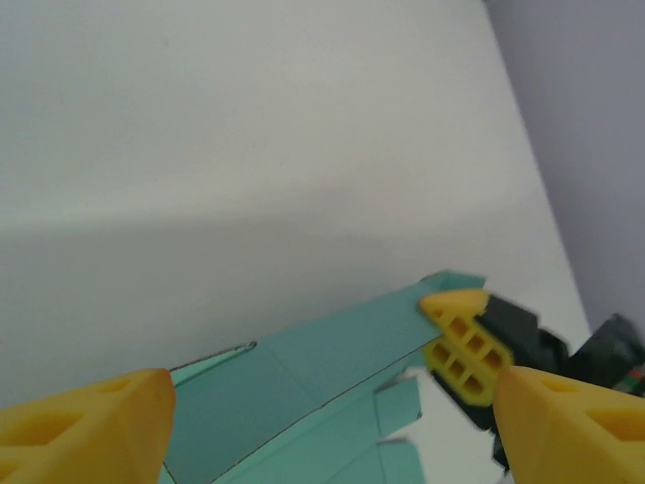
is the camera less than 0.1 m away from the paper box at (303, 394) No
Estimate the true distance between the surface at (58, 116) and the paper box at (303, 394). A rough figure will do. approx 0.20 m
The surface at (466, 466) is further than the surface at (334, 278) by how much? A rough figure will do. Close to 0.05 m.
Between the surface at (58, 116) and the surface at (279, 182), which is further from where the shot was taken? The surface at (279, 182), by depth.
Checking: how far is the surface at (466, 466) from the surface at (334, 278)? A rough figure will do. My estimate is 0.23 m.
